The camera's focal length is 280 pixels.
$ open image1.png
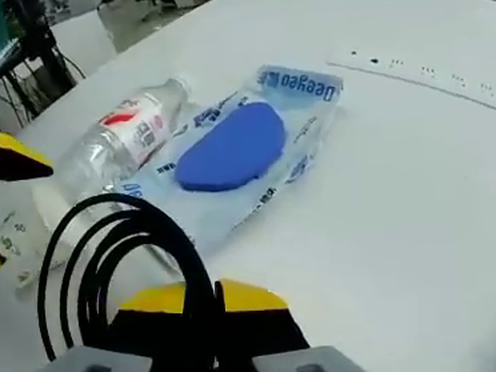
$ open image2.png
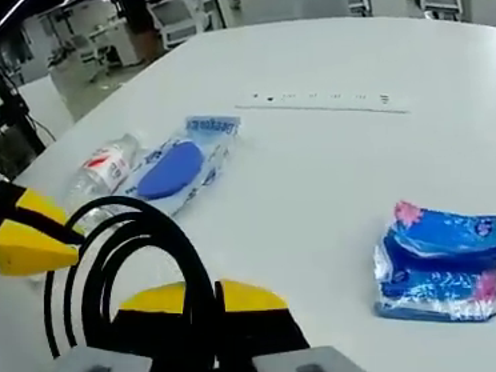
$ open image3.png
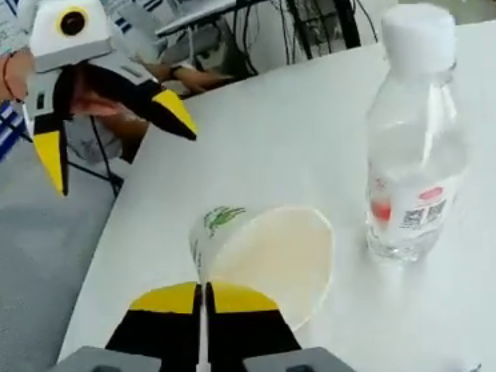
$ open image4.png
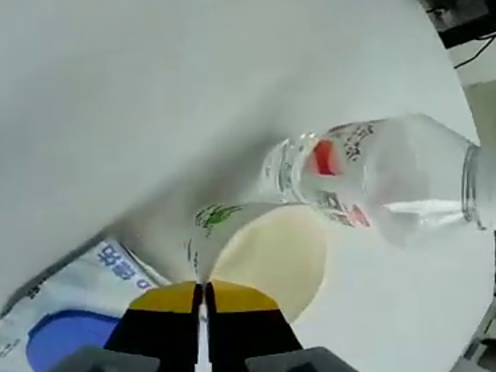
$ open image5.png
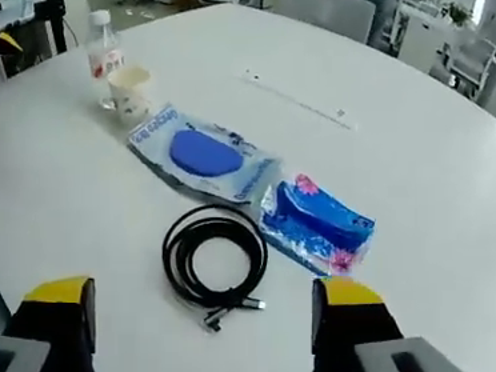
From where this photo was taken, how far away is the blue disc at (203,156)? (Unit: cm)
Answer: 37.8 cm
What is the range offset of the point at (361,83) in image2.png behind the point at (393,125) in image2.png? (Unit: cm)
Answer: 9.8 cm
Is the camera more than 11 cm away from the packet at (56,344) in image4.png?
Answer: yes
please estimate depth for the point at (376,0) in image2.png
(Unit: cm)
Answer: 217.6 cm
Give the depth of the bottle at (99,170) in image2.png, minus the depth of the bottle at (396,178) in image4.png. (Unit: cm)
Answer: 23.9 cm
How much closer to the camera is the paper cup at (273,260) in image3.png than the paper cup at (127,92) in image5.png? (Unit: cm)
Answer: 24.0 cm
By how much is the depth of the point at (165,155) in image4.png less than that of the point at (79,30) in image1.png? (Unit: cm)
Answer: 127.4 cm
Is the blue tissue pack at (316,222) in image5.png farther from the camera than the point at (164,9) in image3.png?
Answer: no
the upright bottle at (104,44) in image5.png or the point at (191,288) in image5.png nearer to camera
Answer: the point at (191,288) in image5.png
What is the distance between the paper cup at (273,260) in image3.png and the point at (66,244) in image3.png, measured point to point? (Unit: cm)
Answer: 29.8 cm
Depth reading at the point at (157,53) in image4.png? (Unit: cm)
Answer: 17.5 cm
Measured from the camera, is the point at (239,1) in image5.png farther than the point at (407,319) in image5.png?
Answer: yes
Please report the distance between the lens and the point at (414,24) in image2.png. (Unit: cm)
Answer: 63.4 cm
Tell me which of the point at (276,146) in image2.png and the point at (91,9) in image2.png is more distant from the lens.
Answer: the point at (91,9) in image2.png
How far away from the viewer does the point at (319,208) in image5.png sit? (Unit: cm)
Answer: 34.5 cm
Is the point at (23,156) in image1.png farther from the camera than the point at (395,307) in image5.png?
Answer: no
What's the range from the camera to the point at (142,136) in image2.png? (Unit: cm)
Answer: 48.2 cm
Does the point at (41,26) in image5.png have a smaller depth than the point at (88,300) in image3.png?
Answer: no
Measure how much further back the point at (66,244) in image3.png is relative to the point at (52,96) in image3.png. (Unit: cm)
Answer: 12.5 cm
